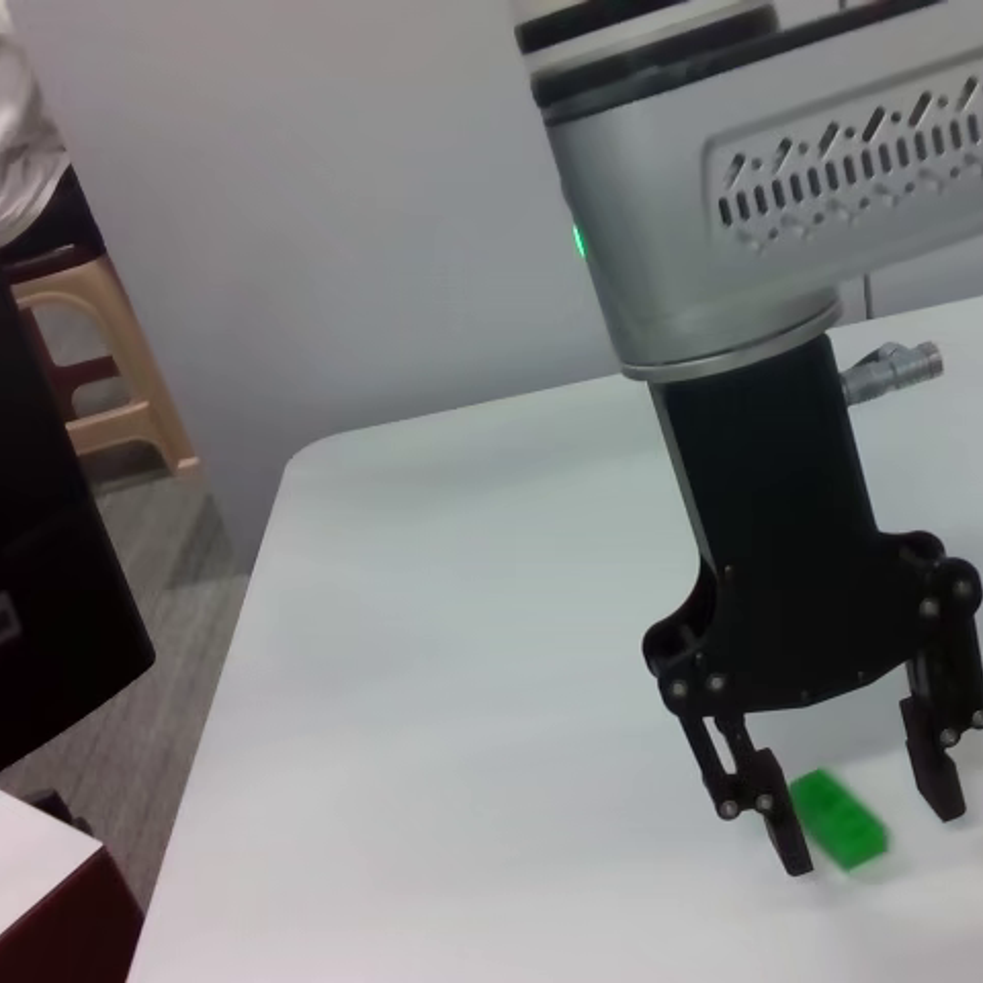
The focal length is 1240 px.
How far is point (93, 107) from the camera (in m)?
0.603
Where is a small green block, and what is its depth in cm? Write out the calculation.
Position in the image: (836, 820)
Edges: (814, 841), (856, 799)
Size in pixels = √((856 − 814)² + (841 − 799)²) = 59 px
Actual size ≈ 1.8 cm
Depth = focal length × actual size ÷ size in pixels = 1240 × 1.8 ÷ 59 = 37.8 cm
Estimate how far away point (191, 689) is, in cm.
176.7
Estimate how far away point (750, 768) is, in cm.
33.3
